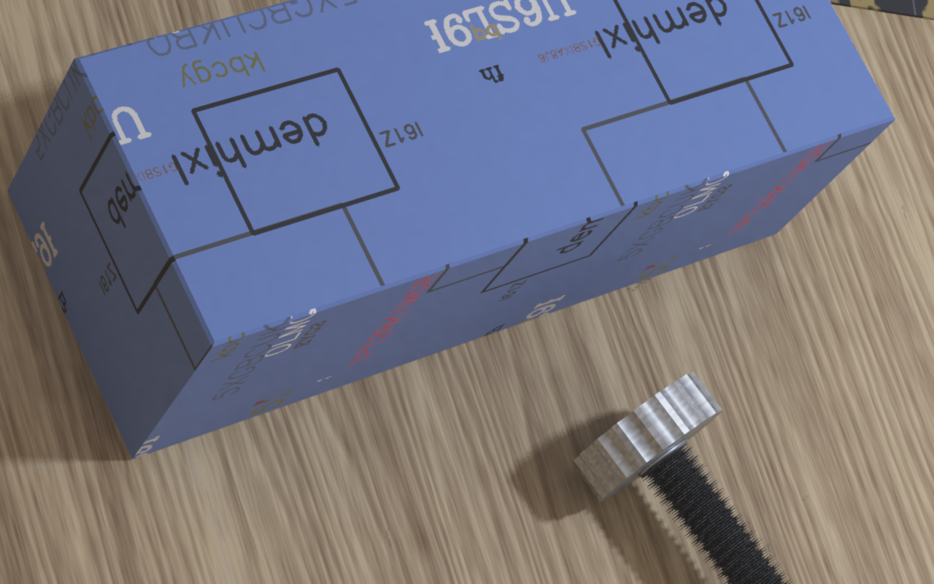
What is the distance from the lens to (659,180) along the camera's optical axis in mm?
691

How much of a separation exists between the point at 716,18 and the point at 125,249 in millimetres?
166

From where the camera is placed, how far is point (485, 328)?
28.68 inches

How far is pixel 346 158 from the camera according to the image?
0.661m

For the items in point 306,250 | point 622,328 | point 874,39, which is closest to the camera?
point 306,250

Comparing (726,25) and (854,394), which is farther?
(854,394)

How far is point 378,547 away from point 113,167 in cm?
12.1

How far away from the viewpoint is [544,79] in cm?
69.1

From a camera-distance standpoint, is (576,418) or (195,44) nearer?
(195,44)

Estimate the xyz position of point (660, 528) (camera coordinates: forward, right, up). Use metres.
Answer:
(0.732, 0.050, -0.060)

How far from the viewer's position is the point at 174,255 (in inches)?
24.97

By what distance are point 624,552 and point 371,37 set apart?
0.149m

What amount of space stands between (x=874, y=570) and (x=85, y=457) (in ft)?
0.695

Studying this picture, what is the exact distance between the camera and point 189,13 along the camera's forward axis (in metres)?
0.745

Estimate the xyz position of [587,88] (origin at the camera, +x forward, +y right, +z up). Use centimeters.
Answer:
(69.5, 2.9, 4.9)

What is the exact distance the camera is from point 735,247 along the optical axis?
775mm

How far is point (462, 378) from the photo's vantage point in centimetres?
72.9
